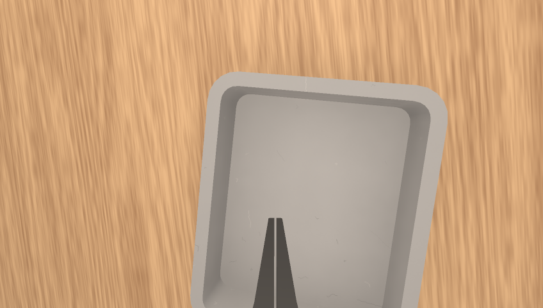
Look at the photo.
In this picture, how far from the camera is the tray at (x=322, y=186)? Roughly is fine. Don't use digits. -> fifteen centimetres
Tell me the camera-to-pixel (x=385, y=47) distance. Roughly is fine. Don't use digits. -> fifteen centimetres
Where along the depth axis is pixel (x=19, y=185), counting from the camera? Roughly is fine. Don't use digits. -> nineteen centimetres
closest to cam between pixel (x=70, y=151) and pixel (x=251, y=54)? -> pixel (x=251, y=54)
